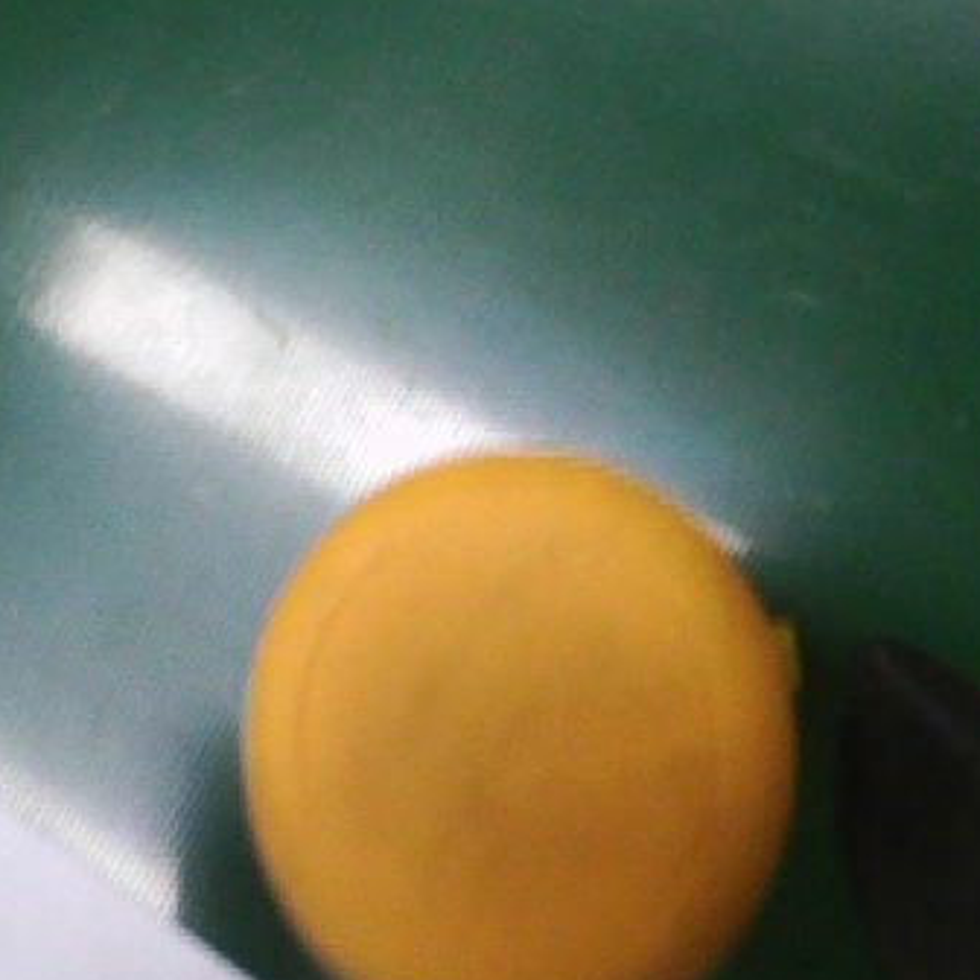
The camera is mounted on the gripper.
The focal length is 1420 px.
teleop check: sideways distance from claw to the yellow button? The left/right displacement of the yellow button relative to the tool tip is 11 mm right.
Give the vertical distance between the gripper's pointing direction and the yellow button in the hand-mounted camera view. Relative to where the jaws point in the wrist view, the yellow button is 5 mm up.
